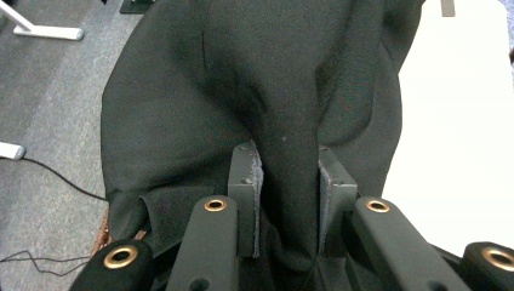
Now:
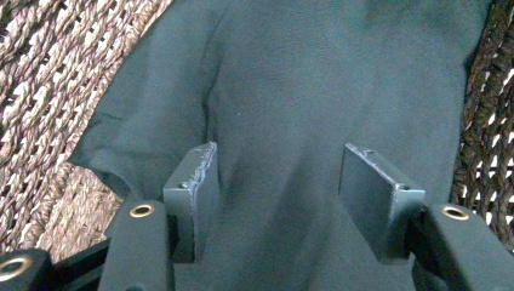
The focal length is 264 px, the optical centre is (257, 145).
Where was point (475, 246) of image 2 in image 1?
on the gripper
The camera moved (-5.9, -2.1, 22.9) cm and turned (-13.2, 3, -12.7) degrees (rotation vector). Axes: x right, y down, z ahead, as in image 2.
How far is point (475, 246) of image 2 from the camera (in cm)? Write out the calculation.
In image 1: it moves with the camera, so can't triangulate
Depth: about 5.3 cm
